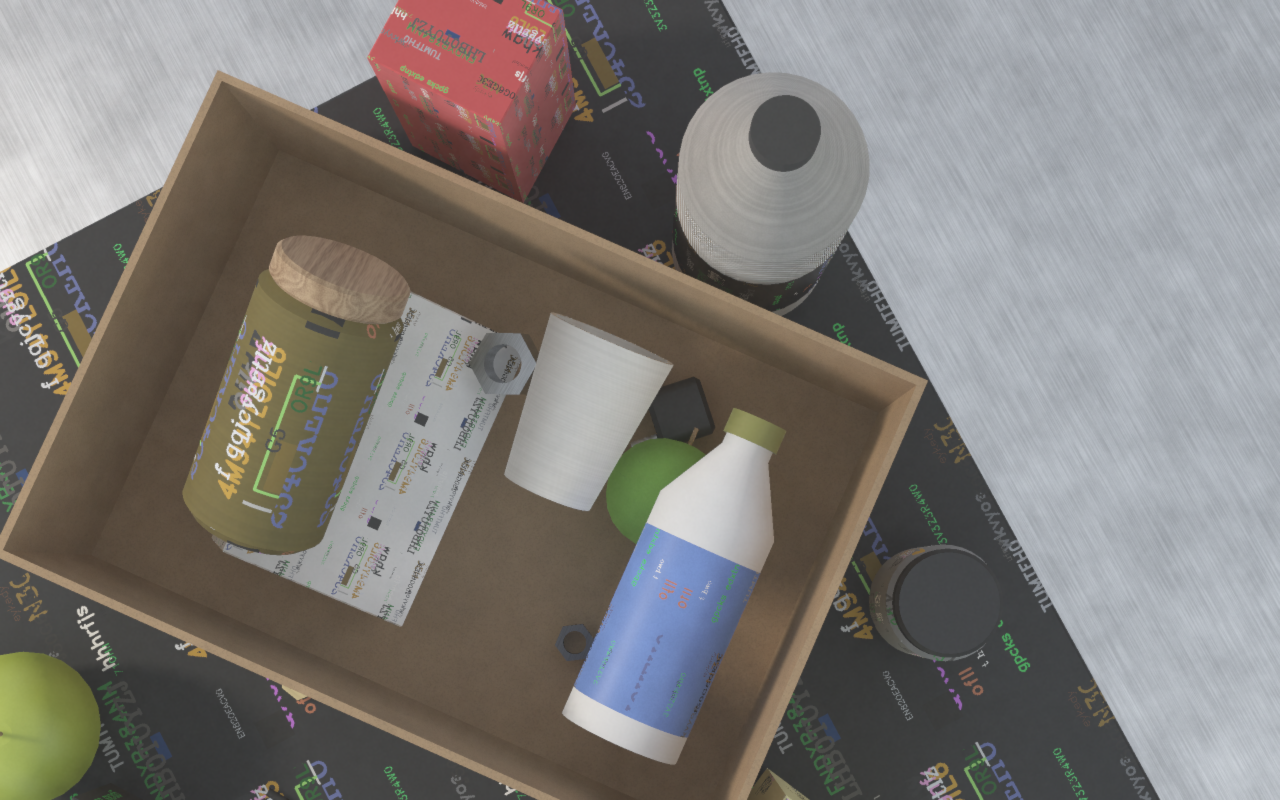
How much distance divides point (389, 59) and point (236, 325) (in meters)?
0.252

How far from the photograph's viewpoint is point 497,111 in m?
1.014

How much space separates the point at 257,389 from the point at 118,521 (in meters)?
0.225

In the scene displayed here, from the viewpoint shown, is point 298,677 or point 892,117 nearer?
point 298,677

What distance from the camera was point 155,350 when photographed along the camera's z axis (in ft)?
3.756

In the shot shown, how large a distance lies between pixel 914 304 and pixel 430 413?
3.244ft

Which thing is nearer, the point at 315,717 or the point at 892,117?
the point at 315,717

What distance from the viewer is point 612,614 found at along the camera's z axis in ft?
3.582

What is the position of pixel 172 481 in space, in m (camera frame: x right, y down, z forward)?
(-0.263, 0.046, 1.201)

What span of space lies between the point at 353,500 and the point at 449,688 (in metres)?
0.135

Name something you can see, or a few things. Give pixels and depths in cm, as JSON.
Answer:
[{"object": "nut", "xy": [488, 355], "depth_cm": 112.5}]

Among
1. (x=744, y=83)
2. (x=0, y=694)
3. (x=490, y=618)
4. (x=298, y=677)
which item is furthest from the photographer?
(x=490, y=618)

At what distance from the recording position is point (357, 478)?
1.124 metres

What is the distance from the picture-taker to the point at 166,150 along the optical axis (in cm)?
205.7

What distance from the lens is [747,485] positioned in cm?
108.9

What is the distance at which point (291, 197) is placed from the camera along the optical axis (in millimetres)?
1215

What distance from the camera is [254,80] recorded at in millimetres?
2063

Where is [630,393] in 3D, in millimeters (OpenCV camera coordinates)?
(-5, -3, 1086)
